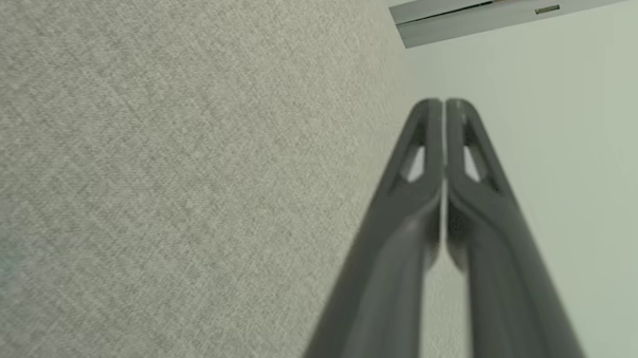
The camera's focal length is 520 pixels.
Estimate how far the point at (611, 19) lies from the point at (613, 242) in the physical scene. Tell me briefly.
Straight line: 47.8 centimeters.

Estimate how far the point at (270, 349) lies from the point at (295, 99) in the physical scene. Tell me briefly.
Straight line: 11.7 centimeters.

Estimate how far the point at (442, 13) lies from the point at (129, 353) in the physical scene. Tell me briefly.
Straight line: 66.3 centimeters.

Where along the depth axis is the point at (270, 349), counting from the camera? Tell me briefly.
Maybe 24.2 centimeters.

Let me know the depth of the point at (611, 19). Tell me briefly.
64.5 centimeters.

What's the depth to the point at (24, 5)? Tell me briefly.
Approximately 16.2 centimeters.

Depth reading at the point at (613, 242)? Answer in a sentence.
It's about 93.2 centimeters away.

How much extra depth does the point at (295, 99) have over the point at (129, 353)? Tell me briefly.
Roughly 8.5 centimeters.

